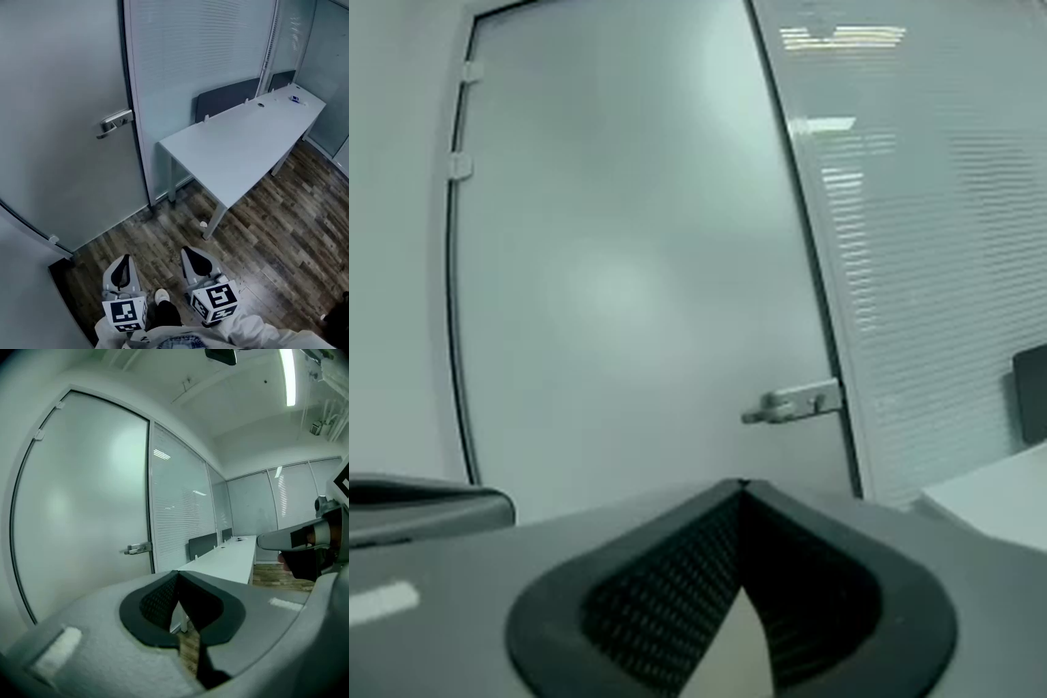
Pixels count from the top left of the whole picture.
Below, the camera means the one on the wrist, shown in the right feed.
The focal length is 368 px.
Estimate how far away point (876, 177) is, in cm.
82.9
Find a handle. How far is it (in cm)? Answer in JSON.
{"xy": [798, 408], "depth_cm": 74.1}
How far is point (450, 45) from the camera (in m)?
0.83
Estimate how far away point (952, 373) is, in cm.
77.4
